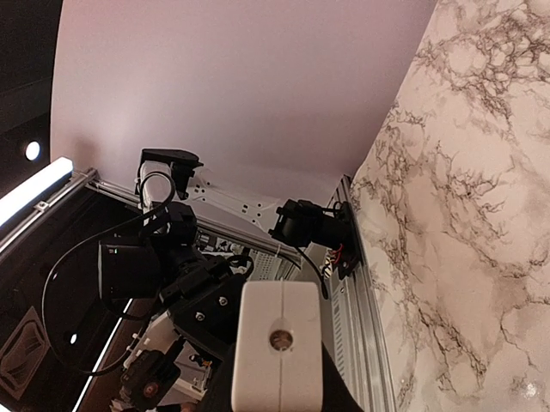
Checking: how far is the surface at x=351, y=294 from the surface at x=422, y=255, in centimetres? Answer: 18.1 centimetres
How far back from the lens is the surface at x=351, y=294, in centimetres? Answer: 47.5 centimetres
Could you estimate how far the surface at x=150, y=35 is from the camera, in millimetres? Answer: 611 millimetres
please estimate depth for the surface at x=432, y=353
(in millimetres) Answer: 241 millimetres
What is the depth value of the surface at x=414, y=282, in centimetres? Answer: 32.2 centimetres
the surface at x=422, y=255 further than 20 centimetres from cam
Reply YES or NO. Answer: YES
